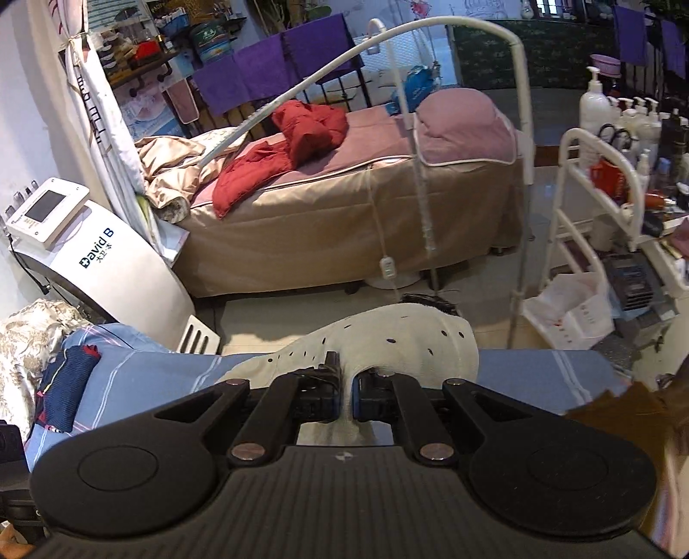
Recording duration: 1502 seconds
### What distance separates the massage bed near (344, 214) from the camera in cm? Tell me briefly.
99.1 centimeters or so.

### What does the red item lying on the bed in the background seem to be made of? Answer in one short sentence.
It seems to be made of soft fabric.

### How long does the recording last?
1502 seconds

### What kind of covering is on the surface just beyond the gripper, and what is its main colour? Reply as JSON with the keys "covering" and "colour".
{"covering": "striped cloth", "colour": "blue"}

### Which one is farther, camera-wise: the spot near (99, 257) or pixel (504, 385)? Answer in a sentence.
The farther one is the spot near (99, 257).

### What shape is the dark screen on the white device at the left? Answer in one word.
Rectangular

